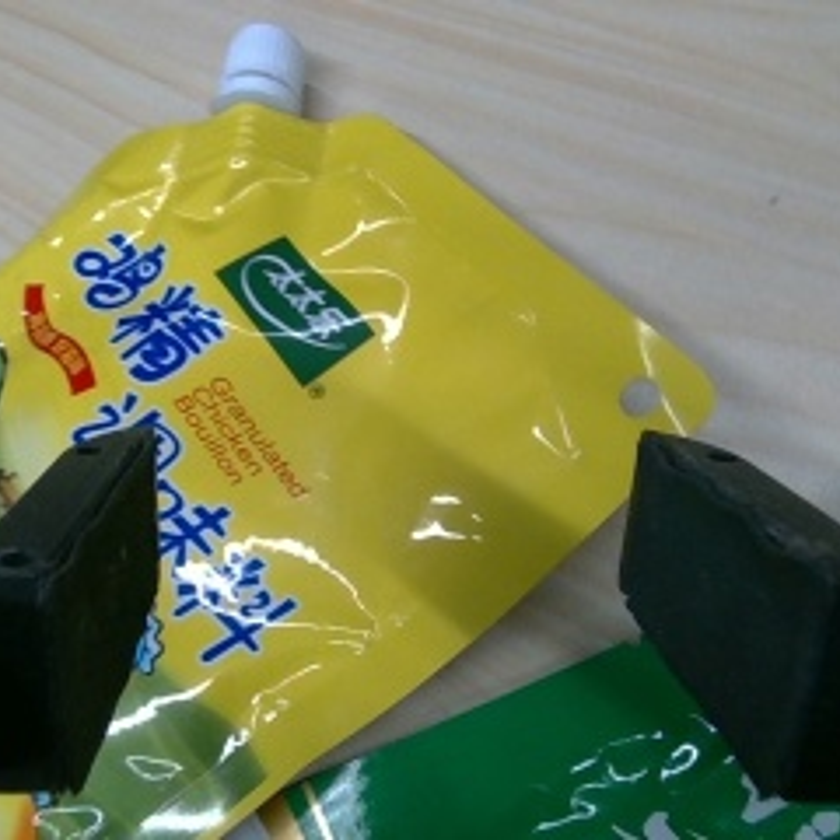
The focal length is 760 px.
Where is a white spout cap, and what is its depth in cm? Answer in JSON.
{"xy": [264, 61], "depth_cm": 17.8}
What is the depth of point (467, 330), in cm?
15.1
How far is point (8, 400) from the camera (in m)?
0.167
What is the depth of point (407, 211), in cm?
16.4
